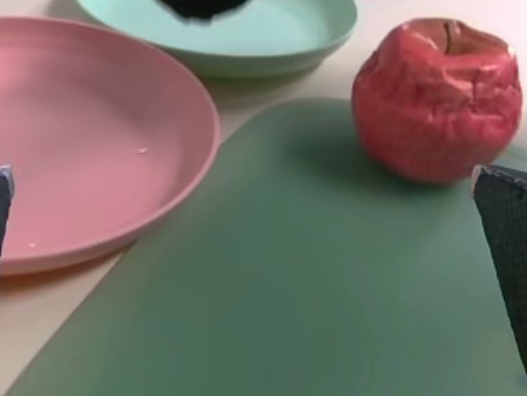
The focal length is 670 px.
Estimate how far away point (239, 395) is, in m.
0.214
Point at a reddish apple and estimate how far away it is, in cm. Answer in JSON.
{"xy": [438, 94], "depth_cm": 28.0}
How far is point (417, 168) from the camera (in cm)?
29.9
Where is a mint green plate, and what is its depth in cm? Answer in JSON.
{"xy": [281, 36], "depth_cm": 43.9}
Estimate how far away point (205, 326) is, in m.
0.237
